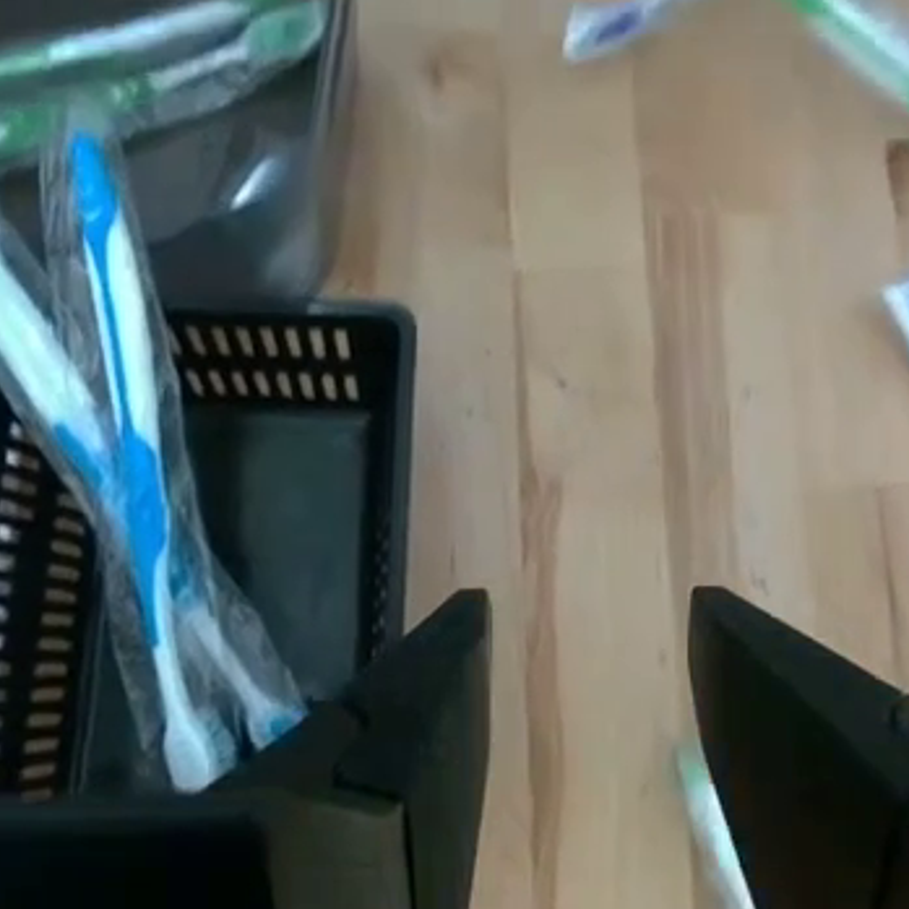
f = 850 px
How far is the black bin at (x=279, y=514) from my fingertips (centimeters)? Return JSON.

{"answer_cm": 17.5}

